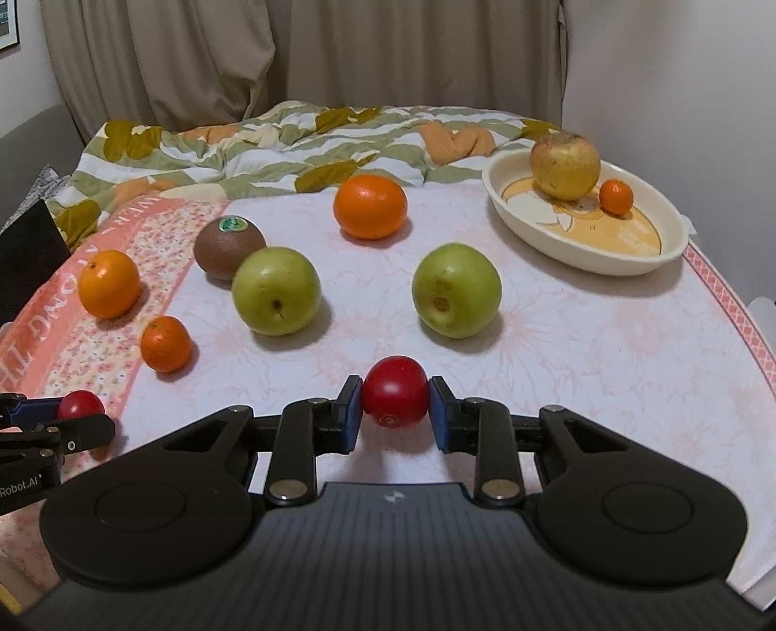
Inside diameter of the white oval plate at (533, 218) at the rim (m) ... 0.182
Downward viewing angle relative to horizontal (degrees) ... 47
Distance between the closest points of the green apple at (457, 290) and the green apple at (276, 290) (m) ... 0.054
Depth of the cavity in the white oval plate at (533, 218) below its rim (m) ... 0.030
